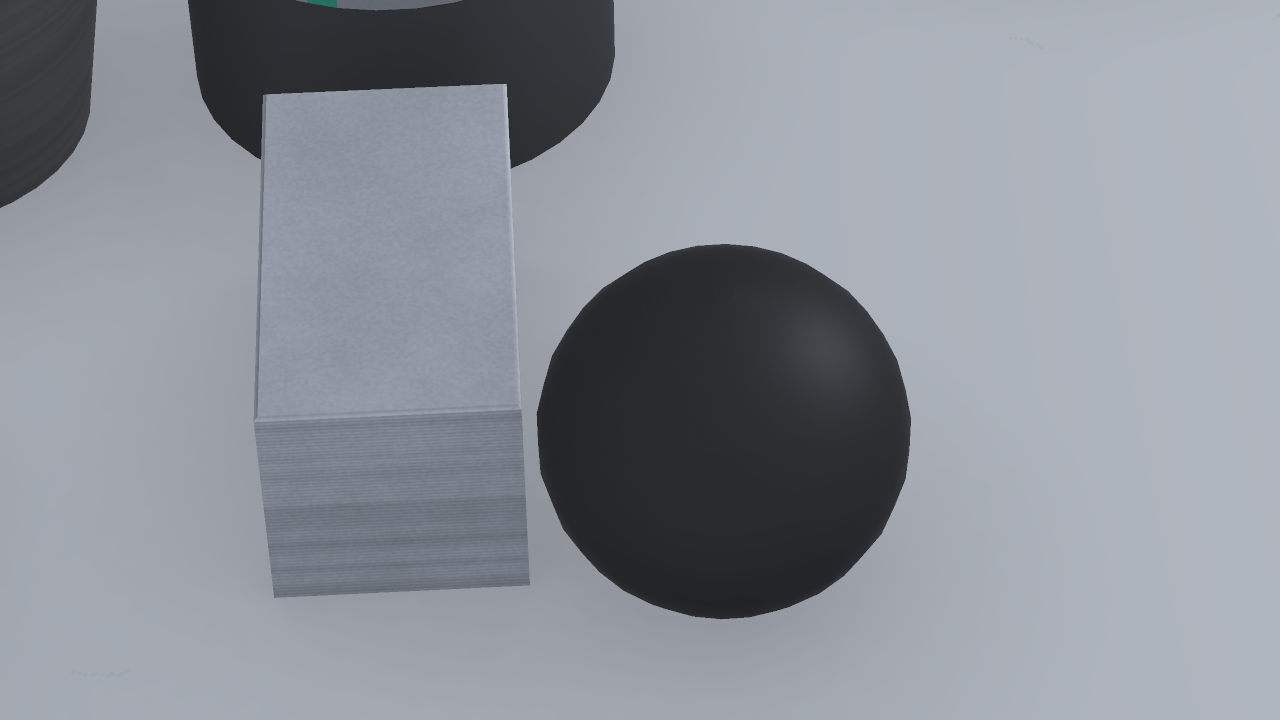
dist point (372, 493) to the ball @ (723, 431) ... 0.060 m
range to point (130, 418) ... 0.616 m
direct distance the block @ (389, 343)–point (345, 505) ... 0.026 m
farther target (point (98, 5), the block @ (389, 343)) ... point (98, 5)
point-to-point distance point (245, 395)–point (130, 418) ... 0.019 m
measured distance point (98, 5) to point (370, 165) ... 0.116 m
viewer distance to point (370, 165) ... 0.600 m
